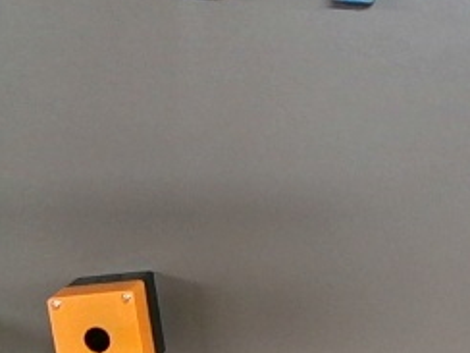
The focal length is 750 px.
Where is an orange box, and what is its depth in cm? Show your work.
Location: (103, 317)
Edge pixels: (55, 338), (158, 323)
Span in the image = √((158 - 55)² + (338 - 323)²) = 104 px
True span ≈ 8.3 cm
Depth = focal length × true span / span in the image = 750 × 8.3 / 104 = 59.9 cm
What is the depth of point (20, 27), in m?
0.631
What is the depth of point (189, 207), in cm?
65.4
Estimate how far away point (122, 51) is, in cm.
63.3
